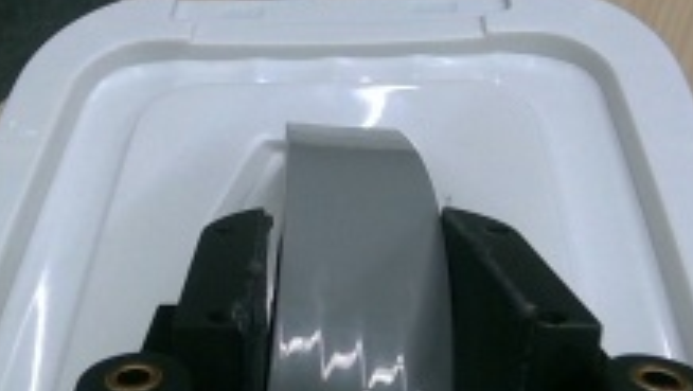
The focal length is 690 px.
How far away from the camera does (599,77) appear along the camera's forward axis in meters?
0.18

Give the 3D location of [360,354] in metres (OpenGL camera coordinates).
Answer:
(0.002, -0.020, -0.087)

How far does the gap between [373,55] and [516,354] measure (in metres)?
0.13

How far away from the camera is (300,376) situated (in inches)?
3.31

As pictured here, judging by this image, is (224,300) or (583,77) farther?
(583,77)

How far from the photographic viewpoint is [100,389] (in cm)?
6.5

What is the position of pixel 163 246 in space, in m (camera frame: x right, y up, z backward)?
(-0.046, -0.013, -0.170)

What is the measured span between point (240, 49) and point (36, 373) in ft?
0.33

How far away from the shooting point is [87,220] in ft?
0.57

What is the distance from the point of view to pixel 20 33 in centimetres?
146.7

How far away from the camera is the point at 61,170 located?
0.18m

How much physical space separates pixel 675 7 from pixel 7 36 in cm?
143.3

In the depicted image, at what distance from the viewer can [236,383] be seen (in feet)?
0.24

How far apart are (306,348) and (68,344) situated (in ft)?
0.31

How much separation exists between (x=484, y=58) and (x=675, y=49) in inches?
9.02

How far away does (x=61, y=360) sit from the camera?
0.15 meters

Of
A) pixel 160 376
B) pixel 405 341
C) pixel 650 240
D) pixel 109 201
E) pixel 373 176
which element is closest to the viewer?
pixel 160 376

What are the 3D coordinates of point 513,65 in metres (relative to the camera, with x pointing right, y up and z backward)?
(0.044, 0.034, -0.188)

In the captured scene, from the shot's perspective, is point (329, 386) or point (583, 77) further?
point (583, 77)

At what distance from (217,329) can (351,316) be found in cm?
2.2

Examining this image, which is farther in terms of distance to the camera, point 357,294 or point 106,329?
point 106,329

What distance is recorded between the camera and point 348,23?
19.1 cm

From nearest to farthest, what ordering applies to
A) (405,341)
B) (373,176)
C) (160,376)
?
(160,376) → (405,341) → (373,176)
